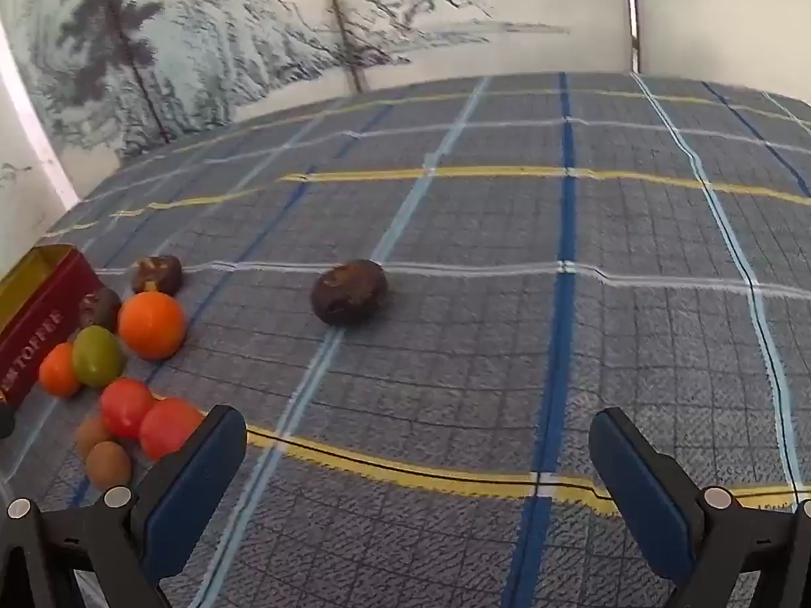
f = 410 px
[INFO] the brown round fruit at 349,292 aperture needed (cm): 3.8
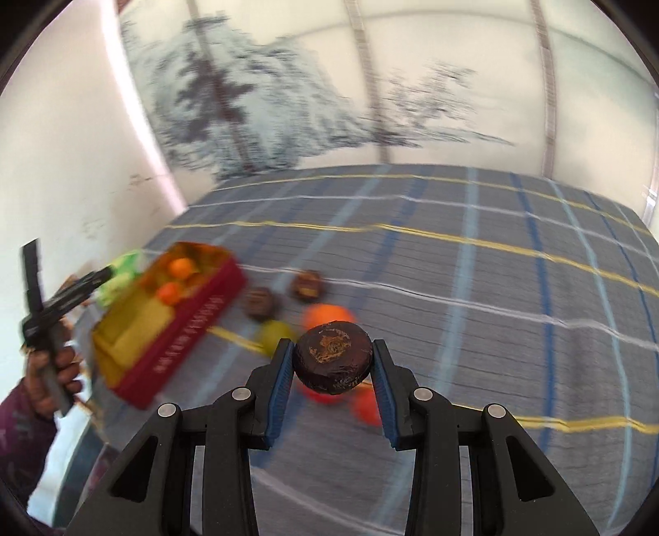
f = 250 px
[INFO] the dark brown wrinkled fruit at 333,356 aperture needed (cm): 3.7
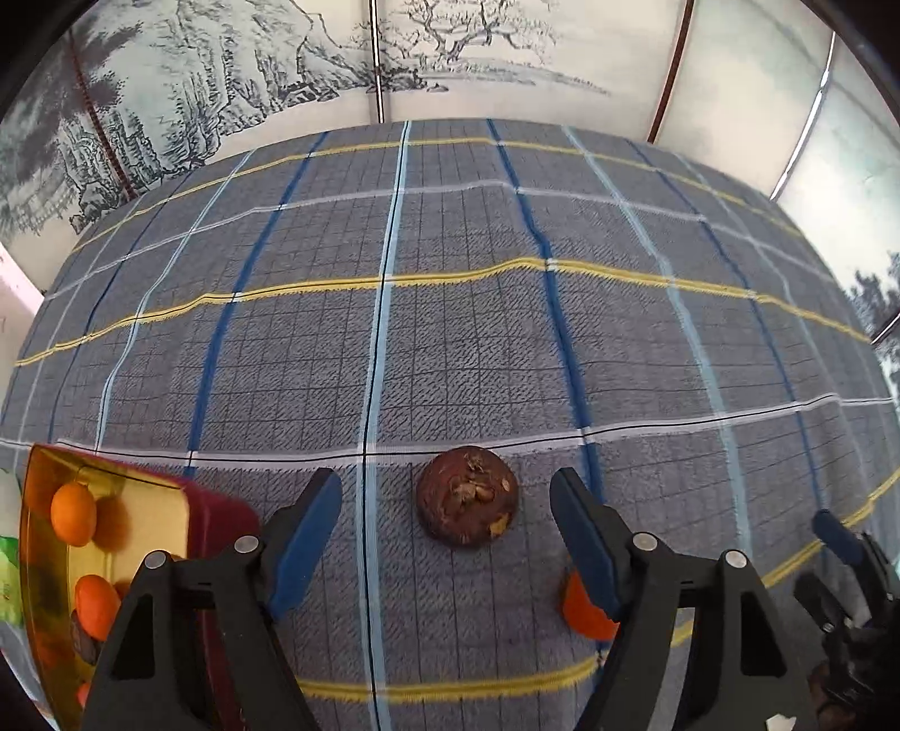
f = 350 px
[INFO] the dark brown round fruit at 467,493 aperture needed (cm): 3.8
